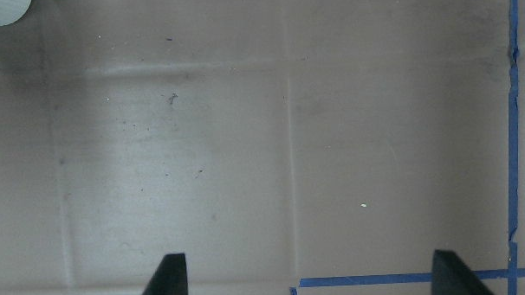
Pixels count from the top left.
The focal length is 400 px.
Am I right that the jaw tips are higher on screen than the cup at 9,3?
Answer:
no
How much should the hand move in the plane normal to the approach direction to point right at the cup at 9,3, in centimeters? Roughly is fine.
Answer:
27 centimeters to the left / 14 centimeters up
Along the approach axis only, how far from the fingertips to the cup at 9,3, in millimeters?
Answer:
248 millimeters
